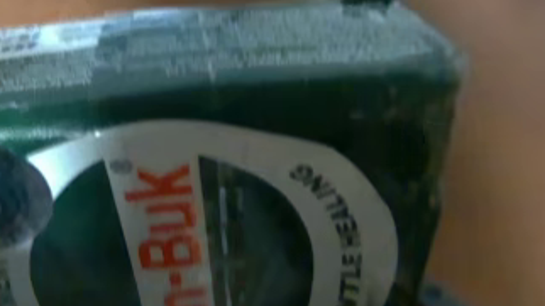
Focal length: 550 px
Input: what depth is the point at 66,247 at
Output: 6.1 centimeters
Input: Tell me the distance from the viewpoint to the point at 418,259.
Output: 7.0 centimeters
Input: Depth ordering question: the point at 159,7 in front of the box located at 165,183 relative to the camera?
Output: No
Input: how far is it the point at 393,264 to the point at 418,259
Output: 0.3 centimeters
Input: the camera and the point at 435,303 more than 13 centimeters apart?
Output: No
